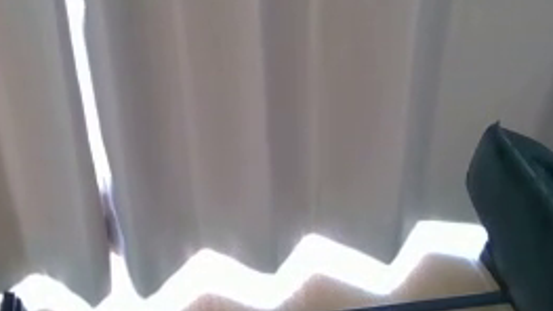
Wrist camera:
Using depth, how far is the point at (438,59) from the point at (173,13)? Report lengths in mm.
About 347 millimeters

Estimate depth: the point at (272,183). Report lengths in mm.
About 950 millimeters

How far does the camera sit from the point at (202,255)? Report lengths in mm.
About 1030 millimeters

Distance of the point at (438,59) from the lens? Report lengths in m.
About 0.921 meters

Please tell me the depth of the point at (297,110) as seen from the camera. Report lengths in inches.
About 36.0 inches

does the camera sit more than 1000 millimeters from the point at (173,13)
No

